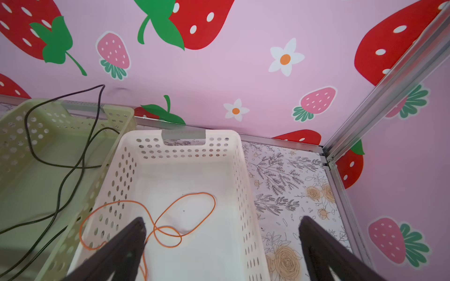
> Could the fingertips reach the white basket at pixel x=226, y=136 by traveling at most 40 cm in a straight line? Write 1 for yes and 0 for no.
1
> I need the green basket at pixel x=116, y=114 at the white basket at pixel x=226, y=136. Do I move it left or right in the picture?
Right
